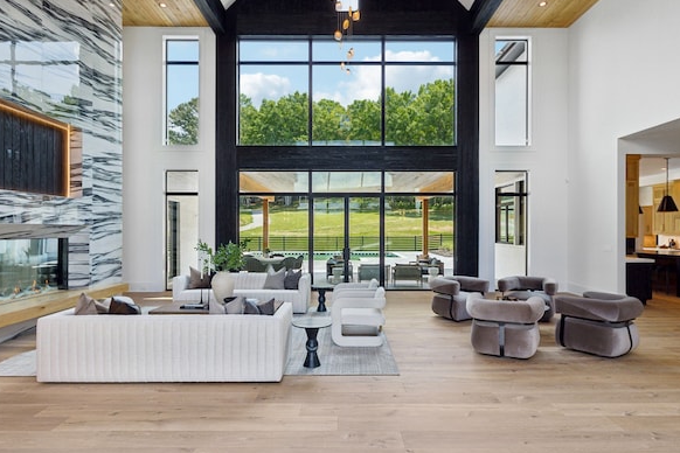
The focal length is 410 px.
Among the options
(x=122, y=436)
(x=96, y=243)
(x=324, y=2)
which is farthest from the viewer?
(x=324, y=2)

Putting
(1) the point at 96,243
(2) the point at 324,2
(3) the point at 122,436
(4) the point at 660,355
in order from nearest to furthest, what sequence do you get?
(3) the point at 122,436, (4) the point at 660,355, (1) the point at 96,243, (2) the point at 324,2

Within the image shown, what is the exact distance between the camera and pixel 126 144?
9580 millimetres

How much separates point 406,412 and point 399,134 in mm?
7314

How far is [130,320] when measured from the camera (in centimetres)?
398

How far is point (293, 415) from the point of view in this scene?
3.34m

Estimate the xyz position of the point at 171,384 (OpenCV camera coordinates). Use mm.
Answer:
(-1608, 1511, 3981)

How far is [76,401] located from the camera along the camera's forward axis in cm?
364

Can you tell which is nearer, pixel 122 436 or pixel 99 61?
pixel 122 436

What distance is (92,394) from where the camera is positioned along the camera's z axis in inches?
149

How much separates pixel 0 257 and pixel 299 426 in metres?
5.38

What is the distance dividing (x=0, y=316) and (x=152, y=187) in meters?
4.80

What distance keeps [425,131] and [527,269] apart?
13.1ft

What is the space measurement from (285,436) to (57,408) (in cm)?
203

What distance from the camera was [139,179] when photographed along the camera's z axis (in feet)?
31.4

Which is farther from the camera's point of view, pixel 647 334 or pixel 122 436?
pixel 647 334

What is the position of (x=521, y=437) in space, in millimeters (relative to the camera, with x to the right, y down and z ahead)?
(1321, 1531, 2965)

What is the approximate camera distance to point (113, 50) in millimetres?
8007

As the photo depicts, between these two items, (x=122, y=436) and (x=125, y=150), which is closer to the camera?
(x=122, y=436)

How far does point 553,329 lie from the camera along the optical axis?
598cm

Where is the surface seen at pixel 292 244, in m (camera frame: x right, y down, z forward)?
(-1.10, 0.42, 9.71)

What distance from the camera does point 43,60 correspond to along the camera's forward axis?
20.7ft

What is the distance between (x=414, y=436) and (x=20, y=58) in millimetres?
6917
